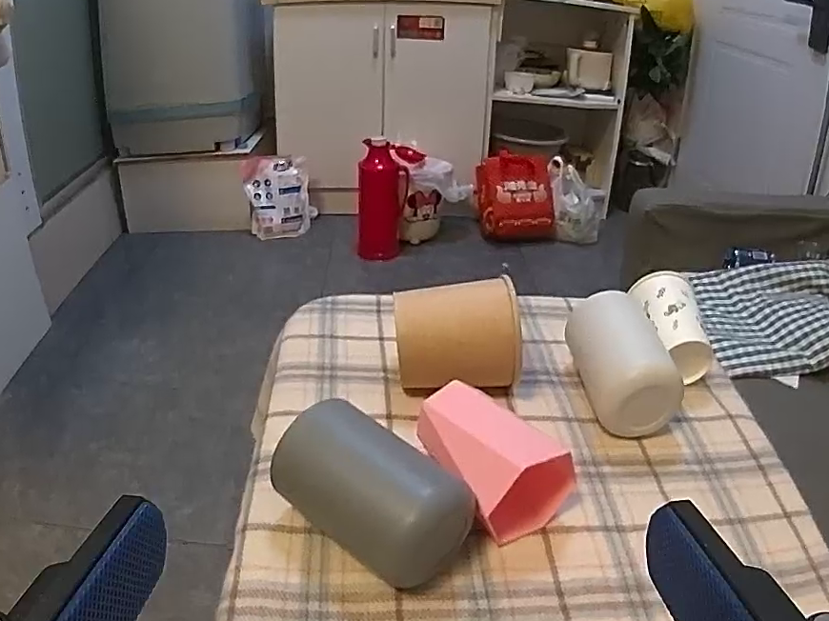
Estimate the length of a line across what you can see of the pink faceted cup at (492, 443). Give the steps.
Physical size ~ 10.8 cm
Endpoints: (448, 383), (549, 520)
Size in the image = sqrt((549 - 448)**2 + (520 - 383)**2) = 170 px
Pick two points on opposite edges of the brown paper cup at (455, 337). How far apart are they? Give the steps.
Physical size ~ 8.8 cm
Endpoints: (396, 343), (521, 332)
Size in the image = sqrt((521 - 396)**2 + (343 - 332)**2) = 125 px
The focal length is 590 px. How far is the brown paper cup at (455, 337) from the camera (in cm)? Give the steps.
Distance = focal length * physical size / size in the image = 590 * 8.8 / 125 = 41.5 cm
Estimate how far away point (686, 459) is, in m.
0.393
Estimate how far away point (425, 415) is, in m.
0.376
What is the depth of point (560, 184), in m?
1.823
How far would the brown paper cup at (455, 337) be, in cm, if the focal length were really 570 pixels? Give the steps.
Distance = focal length * physical size / size in the image = 570 * 8.8 / 125 = 40.1 cm
